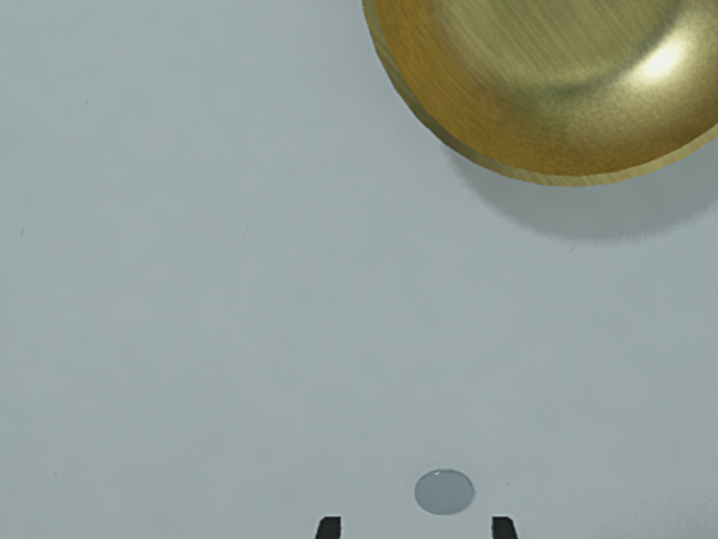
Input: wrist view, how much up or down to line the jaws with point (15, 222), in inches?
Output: 1.1 in up
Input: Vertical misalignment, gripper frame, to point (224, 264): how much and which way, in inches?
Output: 0.5 in up
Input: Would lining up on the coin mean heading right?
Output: yep
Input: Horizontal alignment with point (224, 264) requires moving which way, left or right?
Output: left
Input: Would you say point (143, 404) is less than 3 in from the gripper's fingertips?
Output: nope
